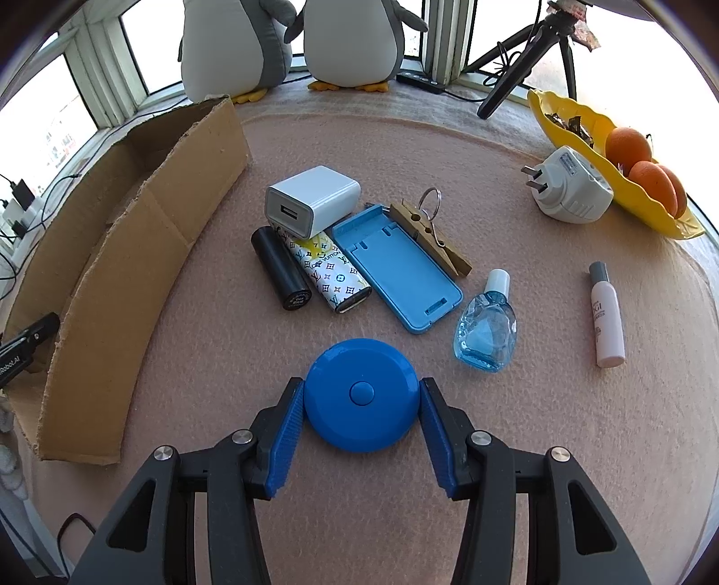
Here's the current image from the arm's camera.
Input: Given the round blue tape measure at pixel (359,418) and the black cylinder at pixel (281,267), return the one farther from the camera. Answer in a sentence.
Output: It's the black cylinder.
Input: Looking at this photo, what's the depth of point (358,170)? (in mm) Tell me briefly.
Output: About 186 millimetres.
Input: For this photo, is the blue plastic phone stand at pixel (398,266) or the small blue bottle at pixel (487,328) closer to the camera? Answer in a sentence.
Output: It looks like the small blue bottle is nearer.
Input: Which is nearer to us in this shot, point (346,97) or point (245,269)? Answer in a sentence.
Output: The nearer one is point (245,269).
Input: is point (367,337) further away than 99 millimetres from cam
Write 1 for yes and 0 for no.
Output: 1
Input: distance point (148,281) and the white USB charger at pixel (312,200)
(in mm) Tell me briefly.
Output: Estimated: 102 millimetres.
